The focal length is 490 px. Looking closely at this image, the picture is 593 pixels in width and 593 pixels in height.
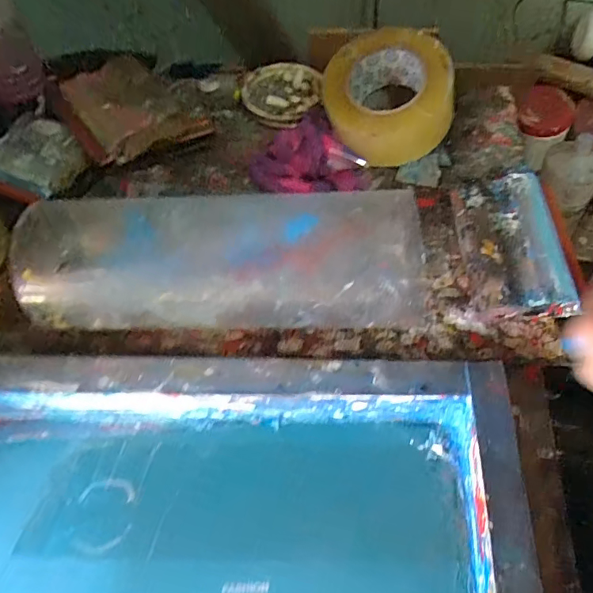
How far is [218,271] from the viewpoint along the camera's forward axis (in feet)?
1.260

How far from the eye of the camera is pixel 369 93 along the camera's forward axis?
0.571 m

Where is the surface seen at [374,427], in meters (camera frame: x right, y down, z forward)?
(0.064, 0.105, 0.376)

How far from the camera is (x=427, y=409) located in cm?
36.6

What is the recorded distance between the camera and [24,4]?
97.6cm

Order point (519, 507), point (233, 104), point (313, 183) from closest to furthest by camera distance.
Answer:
point (519, 507) < point (313, 183) < point (233, 104)

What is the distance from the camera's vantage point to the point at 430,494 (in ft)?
1.106

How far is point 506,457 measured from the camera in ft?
1.014

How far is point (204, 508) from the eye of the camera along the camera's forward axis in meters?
0.355

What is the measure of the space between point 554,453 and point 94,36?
103.6 cm

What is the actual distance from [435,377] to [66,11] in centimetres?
96.0

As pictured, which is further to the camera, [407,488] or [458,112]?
[458,112]

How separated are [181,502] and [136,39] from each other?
2.933ft

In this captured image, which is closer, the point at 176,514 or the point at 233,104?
the point at 176,514

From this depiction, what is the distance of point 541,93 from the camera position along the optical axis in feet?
2.415

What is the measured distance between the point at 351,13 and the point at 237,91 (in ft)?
1.470

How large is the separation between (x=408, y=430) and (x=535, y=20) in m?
0.822

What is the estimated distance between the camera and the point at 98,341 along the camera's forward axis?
43.9 centimetres

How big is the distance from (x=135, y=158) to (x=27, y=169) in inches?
4.00

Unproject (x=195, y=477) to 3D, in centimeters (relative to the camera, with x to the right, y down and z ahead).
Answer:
(-7.1, 13.6, 36.8)

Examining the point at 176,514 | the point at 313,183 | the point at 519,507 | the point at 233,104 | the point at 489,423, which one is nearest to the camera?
the point at 519,507

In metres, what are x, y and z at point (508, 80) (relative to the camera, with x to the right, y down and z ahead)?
(0.316, -0.315, 0.710)

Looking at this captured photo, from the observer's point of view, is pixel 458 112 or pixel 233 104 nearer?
pixel 458 112
